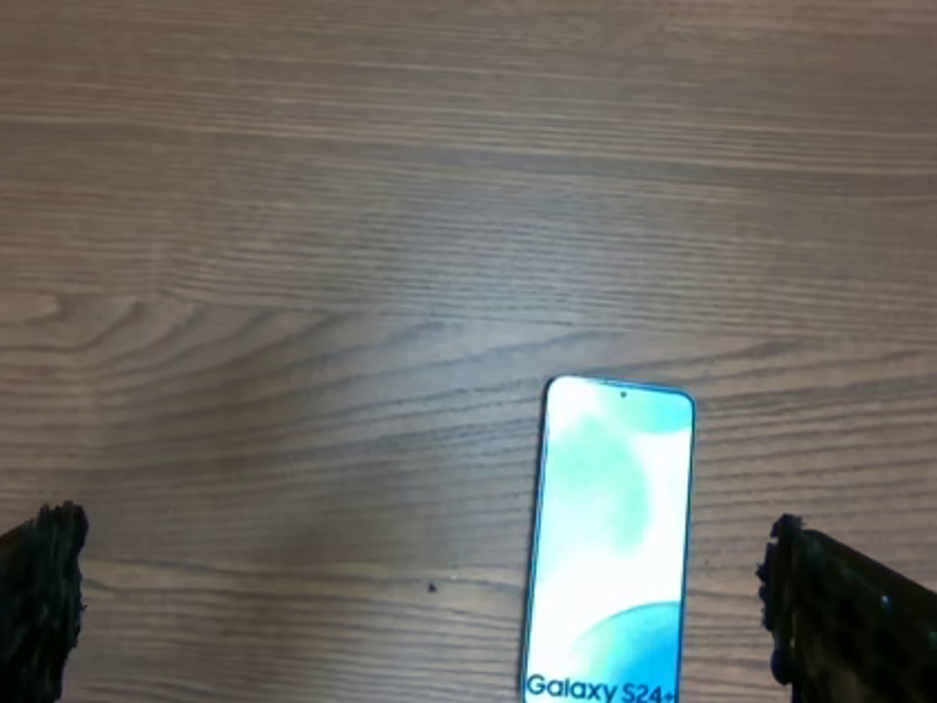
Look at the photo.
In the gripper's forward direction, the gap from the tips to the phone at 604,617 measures 17 centimeters.
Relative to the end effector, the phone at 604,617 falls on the right.
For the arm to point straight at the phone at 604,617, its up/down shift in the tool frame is 21 centimeters down.
